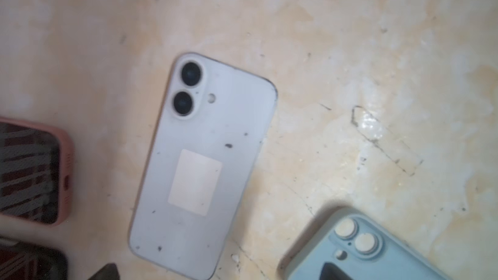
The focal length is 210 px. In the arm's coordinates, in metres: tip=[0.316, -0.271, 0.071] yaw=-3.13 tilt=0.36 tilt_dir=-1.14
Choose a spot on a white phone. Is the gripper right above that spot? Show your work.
White phone: pixel (203, 167)
Going straight down, the gripper lands at: (229, 220)
Gap right in the image ≈ -0.020 m
Gap up in the image ≈ 0.037 m
Image right, in the arm's axes = (cos(yaw), sin(yaw)) = (cos(-3.13), sin(-3.13)) = (-1.000, -0.012)
Image up, in the arm's axes = (-sin(yaw), cos(yaw)) = (0.012, -1.000)
Move = gap right · image right + gap up · image up = -0.020 · (-1.000, -0.012) + 0.037 · (0.012, -1.000) = (0.020, -0.037) m
New position = tip + move = (0.316, -0.271) + (0.020, -0.037) = (0.336, -0.308) m
Length of the move = √(0.020² + (-0.037)²) = 0.042 m
Lined up (within 0.02 m)? 0.042 ≥ 0.02, so no
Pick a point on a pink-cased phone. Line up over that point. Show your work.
Pink-cased phone: pixel (0, 164)
Going straight down, the gripper lands at: (229, 220)
Gap right in the image ≈ -0.178 m
Gap up in the image ≈ 0.039 m
Image right, in the arm's axes = (cos(yaw), sin(yaw)) = (cos(-3.13), sin(-3.13)) = (-1.000, -0.012)
Image up, in the arm's axes = (-sin(yaw), cos(yaw)) = (0.012, -1.000)
Move = gap right · image right + gap up · image up = -0.178 · (-1.000, -0.012) + 0.039 · (0.012, -1.000) = (0.178, -0.037) m
New position = tip + move = (0.316, -0.271) + (0.178, -0.037) = (0.494, -0.308) m
Length of the move = √(0.178² + (-0.037)²) = 0.182 m
Lined up already (within 0.02 m)? 0.182 ≥ 0.02, so no
